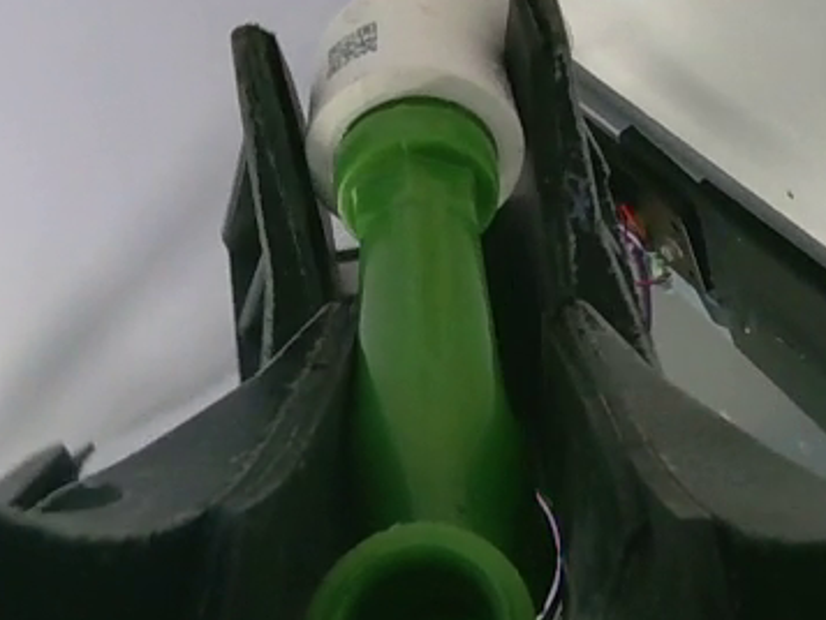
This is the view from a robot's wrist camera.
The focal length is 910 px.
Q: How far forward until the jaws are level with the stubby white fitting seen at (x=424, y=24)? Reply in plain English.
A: The forward distance from the fingertips along the gripper's pointing direction to the stubby white fitting seen at (x=424, y=24) is 0.036 m.
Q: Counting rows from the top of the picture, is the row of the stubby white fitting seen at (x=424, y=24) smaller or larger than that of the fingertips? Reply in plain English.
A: The row number is smaller for the stubby white fitting seen at (x=424, y=24).
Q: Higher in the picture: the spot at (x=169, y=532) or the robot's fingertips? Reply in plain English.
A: In the picture, the robot's fingertips appear higher than the spot at (x=169, y=532).
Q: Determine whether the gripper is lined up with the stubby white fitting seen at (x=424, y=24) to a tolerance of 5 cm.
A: Yes
